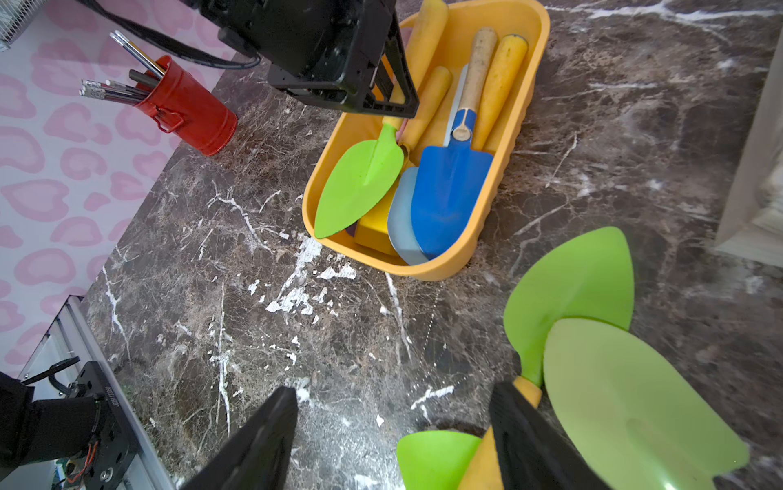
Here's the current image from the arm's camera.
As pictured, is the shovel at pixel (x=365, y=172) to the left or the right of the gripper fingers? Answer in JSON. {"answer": "left"}
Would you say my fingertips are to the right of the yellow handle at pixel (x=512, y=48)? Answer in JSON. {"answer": false}
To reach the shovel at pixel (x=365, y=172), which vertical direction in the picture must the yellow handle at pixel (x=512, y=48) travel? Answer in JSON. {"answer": "down"}
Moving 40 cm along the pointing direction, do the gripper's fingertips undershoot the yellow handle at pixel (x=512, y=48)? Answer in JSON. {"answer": false}
